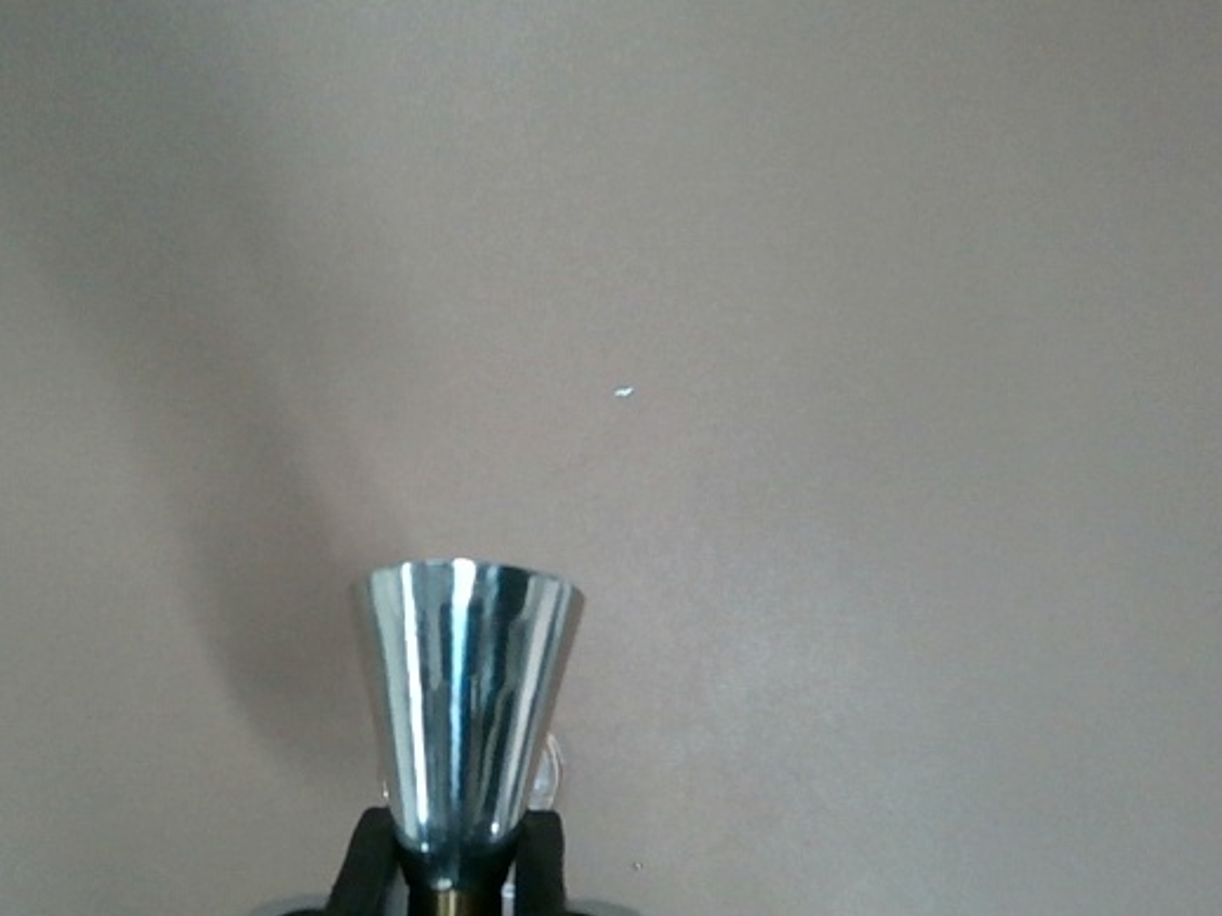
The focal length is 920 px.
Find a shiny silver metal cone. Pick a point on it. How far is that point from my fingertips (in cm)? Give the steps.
Where the fingertips would meet: pixel (458, 901), depth ≈ 16.4 cm
Shiny silver metal cone: pixel (465, 639), depth ≈ 14.3 cm
Ahead = object depth - fingertip depth = 14.3 - 16.4 = -2.1 cm
Right of the fingertips ≈ 0.2 cm
Down from the fingertips ≈ -4.9 cm
Straight-line distance = √(ahead² + right² + down²) = √((-2.1)² + 0.2² + (-4.9)²) = 5.3 cm
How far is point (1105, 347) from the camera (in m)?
0.320
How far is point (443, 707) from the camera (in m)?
0.142
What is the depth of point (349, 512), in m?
0.322
